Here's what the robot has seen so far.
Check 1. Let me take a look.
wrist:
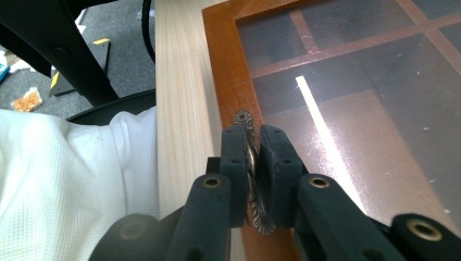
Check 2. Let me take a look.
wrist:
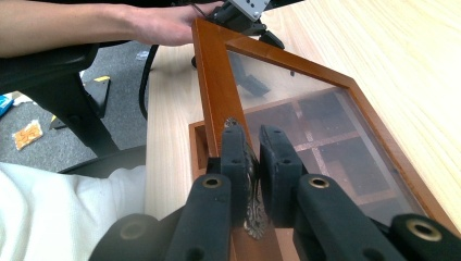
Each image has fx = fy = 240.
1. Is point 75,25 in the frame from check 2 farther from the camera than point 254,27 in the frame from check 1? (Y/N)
Y.
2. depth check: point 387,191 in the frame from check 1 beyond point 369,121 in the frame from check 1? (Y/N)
N.
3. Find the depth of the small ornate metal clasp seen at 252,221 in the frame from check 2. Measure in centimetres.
About 9.4 cm.
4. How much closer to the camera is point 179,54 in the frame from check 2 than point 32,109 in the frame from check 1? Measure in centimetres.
79.1 cm.
